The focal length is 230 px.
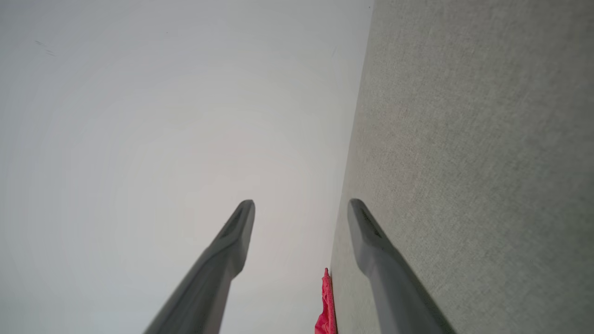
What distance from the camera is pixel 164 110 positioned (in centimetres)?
50.6

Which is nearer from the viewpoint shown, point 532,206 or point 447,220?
point 532,206

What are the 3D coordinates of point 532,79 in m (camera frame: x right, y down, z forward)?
(0.115, -0.042, 0.105)

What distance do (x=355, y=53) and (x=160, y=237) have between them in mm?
690

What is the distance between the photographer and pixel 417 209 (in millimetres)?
195

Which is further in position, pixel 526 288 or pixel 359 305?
pixel 359 305

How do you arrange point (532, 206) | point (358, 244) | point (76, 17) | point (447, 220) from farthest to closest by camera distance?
point (76, 17), point (447, 220), point (532, 206), point (358, 244)

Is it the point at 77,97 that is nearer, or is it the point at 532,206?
the point at 532,206

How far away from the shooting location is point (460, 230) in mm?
152

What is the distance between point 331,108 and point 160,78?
0.378 meters

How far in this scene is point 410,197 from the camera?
0.203 m

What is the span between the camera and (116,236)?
618mm

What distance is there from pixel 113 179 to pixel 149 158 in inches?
4.35

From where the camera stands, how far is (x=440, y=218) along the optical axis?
0.170m

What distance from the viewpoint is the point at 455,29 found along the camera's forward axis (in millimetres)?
151

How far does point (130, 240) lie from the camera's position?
0.628 meters

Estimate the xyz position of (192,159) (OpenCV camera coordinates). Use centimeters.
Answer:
(-25.2, -1.4, 55.8)

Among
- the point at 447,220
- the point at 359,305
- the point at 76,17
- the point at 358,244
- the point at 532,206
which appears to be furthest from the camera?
the point at 76,17

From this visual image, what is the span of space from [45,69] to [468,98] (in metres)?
0.705

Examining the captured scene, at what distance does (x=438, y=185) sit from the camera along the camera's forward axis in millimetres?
170

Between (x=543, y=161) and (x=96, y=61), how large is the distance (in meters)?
0.655

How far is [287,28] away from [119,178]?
20.90 inches

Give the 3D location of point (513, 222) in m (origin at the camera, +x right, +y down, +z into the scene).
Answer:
(0.118, 0.031, 0.119)
